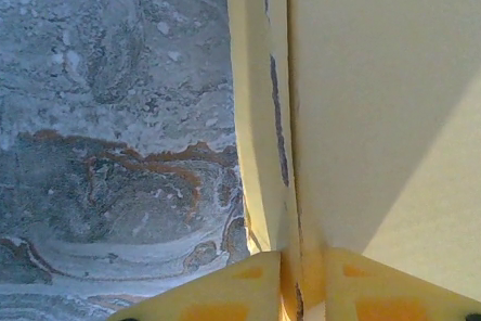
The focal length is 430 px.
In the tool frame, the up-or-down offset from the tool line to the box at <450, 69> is 0.031 metres up.
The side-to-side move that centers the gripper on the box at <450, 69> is 0.042 metres to the right.
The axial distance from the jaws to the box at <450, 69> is 0.045 metres.
